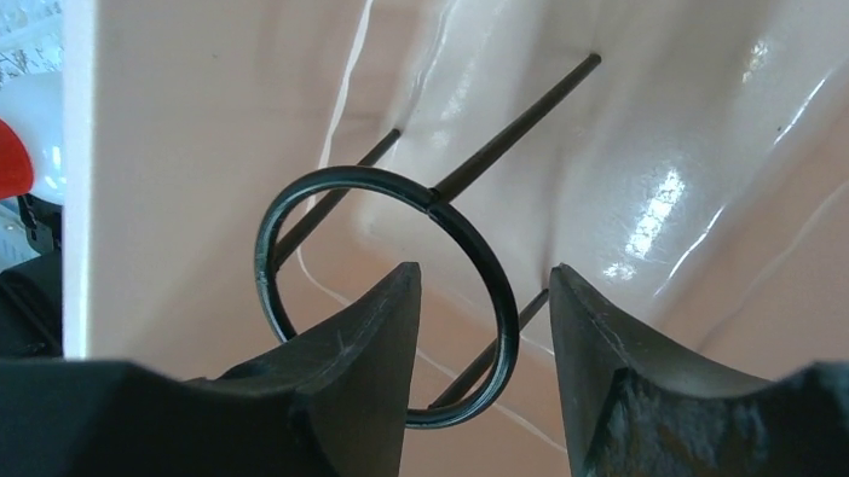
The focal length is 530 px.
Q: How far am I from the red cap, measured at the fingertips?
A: 19.8 centimetres.
